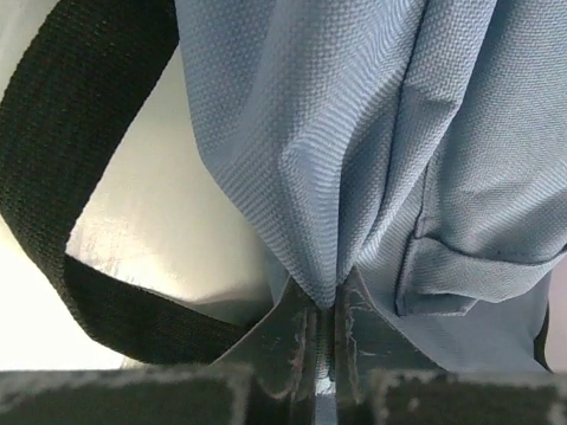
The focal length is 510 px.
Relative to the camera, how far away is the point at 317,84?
0.302 feet

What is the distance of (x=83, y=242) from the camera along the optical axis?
15.7 centimetres

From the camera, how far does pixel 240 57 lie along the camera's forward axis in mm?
102

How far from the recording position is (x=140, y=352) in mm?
185

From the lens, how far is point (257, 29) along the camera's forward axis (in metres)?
0.098

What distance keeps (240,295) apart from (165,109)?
10.7cm

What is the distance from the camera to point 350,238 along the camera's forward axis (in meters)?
0.119

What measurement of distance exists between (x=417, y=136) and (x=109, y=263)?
10.5 cm

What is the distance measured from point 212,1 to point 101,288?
0.104 meters

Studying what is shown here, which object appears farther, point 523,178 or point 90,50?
point 523,178

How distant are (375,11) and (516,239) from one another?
159 mm

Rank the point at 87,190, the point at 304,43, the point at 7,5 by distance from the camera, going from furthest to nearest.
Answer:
the point at 87,190
the point at 7,5
the point at 304,43

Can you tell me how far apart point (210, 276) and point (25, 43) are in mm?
116

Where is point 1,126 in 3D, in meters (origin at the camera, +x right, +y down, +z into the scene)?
(-0.064, -0.020, 0.122)

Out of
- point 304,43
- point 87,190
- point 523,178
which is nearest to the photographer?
point 304,43

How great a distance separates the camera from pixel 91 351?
183 mm

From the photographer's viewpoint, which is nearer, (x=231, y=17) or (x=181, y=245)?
(x=231, y=17)

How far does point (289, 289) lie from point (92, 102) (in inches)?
2.64

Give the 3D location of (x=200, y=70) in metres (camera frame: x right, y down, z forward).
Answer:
(-0.017, -0.029, 0.106)

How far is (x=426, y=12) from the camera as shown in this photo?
110mm

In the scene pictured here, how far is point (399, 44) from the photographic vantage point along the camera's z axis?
107 millimetres

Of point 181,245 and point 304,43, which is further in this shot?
point 181,245

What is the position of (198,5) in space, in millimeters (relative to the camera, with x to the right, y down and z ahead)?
(-16, -41, 101)
